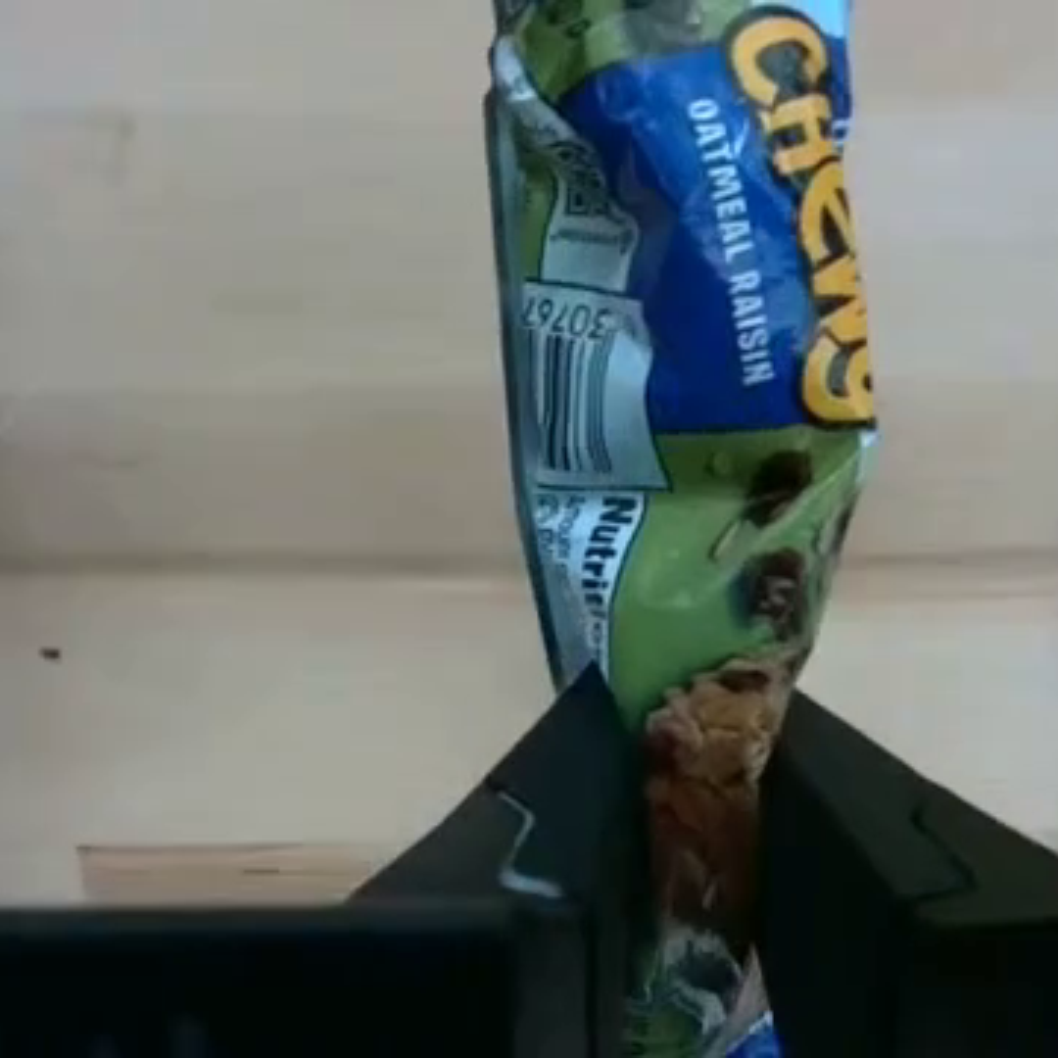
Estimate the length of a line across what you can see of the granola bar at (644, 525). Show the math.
Actual span ≈ 3.2 cm
Opposite edges: (522, 534), (853, 512)
Span in pixels = √((853 − 522)² + (534 − 512)²) = 332 px
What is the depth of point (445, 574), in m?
0.170
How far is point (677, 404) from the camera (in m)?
0.084
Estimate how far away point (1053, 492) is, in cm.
16.7
